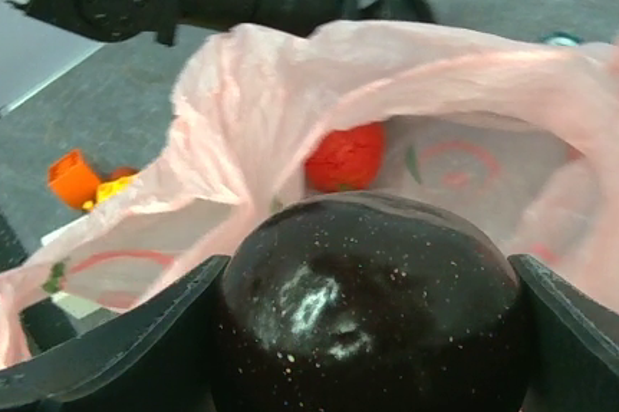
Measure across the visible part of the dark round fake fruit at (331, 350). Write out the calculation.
Real span: about 5.7 cm
Opposite edges: (214, 348), (531, 356)
Span in pixels = sqrt((531 - 214)^2 + (356 - 348)^2) = 317 px
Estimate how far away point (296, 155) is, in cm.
31.3
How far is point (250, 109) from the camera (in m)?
0.32
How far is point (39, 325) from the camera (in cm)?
47.4
